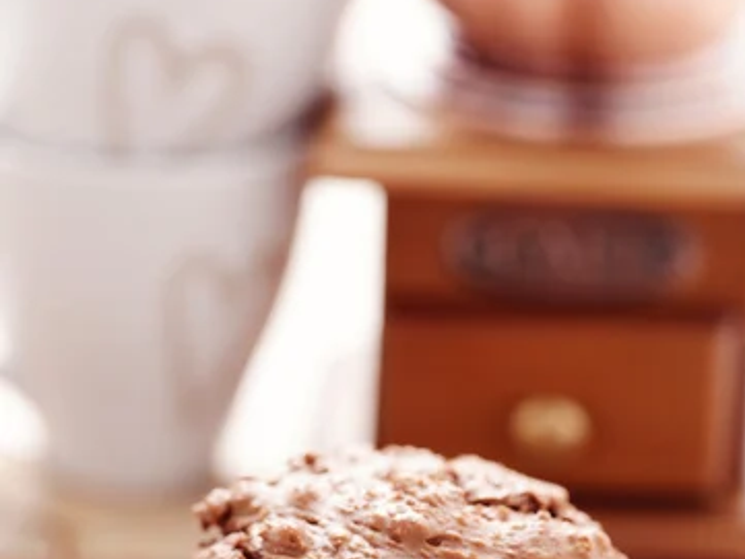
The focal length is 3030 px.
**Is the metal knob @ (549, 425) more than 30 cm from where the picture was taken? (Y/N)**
Y.

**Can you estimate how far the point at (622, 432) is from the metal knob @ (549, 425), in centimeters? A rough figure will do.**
2 cm.

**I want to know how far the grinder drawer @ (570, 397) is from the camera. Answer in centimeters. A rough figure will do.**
66 cm.

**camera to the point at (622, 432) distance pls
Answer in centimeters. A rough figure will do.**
67 cm.

